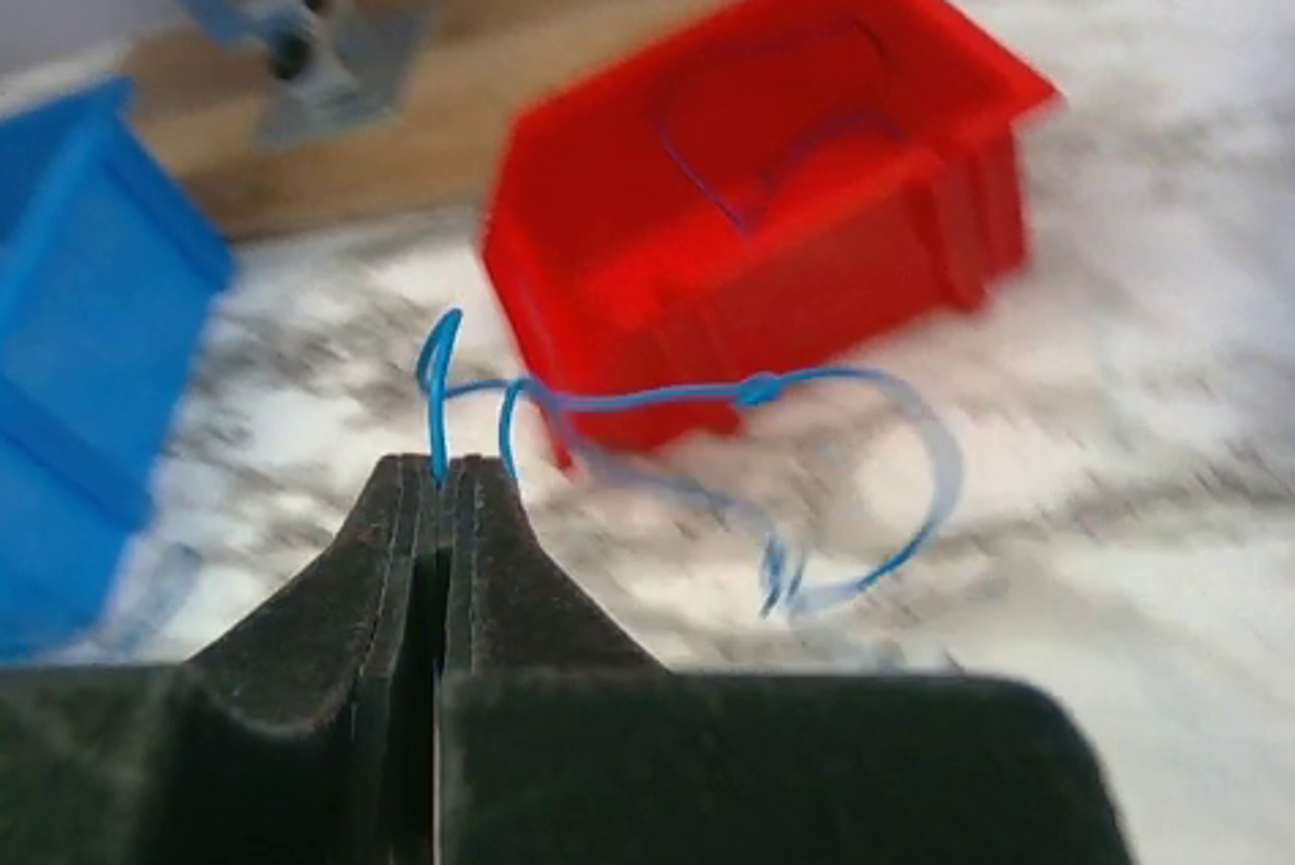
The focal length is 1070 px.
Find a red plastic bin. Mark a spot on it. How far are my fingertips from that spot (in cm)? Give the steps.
Where the fingertips would meet: pixel (448, 483), depth ≈ 14.9 cm
Red plastic bin: pixel (786, 184), depth ≈ 41.8 cm
Forward = object depth - fingertip depth = 41.8 - 14.9 = 26.9 cm
Right of the fingertips ≈ 12.1 cm
Down from the fingertips ≈ -8.1 cm
Distance = √(forward² + right² + down²) = √(26.9² + 12.1² + (-8.1)²) = 30.6 cm
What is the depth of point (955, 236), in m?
0.320
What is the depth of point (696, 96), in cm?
39.7
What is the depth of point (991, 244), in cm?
33.1
